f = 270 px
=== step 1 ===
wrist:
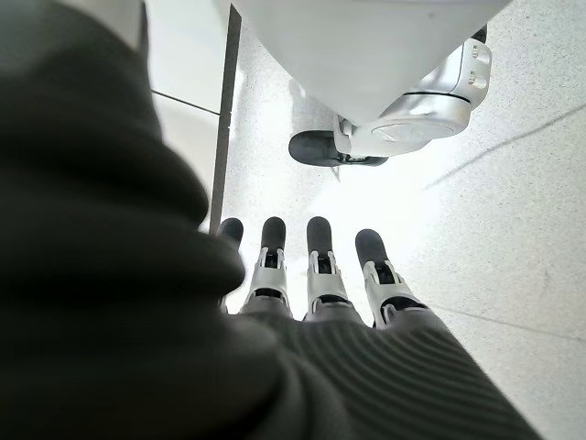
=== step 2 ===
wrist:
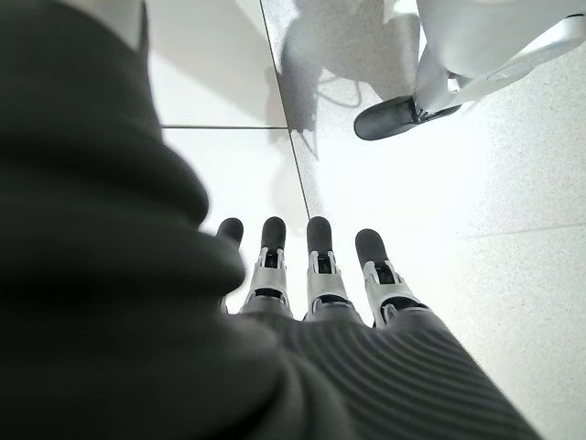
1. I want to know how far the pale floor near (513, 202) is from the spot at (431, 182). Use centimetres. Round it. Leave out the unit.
15
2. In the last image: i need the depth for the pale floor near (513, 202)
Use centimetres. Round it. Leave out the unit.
51
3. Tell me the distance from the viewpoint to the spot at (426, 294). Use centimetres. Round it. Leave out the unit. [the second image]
61
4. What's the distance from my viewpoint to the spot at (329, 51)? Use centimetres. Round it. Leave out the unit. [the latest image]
53
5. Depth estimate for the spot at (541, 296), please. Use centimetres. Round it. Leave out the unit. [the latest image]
52
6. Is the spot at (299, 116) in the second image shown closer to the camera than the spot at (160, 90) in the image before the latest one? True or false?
False
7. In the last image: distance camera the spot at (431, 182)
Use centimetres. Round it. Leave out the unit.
54
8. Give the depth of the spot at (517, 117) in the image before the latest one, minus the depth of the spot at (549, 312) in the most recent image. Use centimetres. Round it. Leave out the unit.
-7
